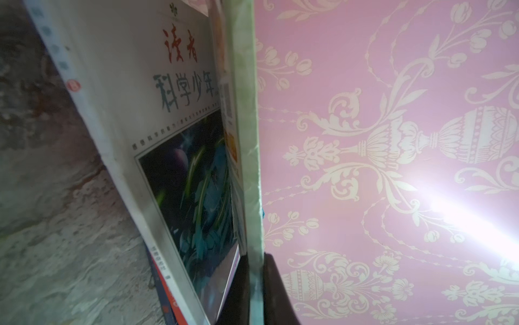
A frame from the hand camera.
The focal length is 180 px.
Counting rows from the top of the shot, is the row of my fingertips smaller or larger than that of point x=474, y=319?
The row number is smaller for the fingertips.
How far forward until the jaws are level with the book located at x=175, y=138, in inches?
That'd be 2.0 inches.
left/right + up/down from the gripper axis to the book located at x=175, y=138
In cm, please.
It's 5.4 centimetres left and 4.5 centimetres up.
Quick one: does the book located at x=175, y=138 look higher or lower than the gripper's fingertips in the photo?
The book located at x=175, y=138 is higher in the photo.
